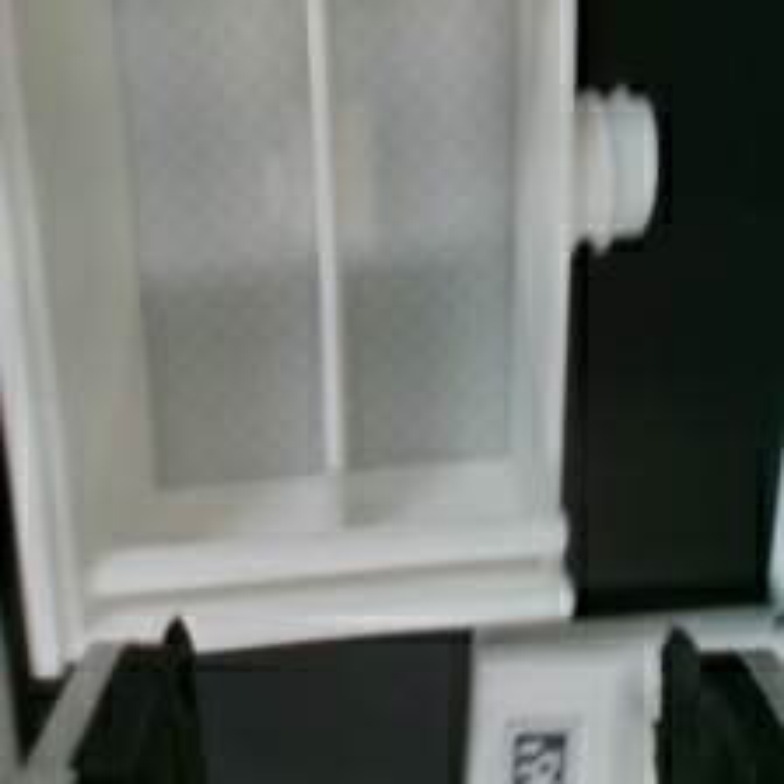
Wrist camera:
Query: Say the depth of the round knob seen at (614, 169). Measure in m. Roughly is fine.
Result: 0.15
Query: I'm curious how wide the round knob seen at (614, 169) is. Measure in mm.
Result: 22
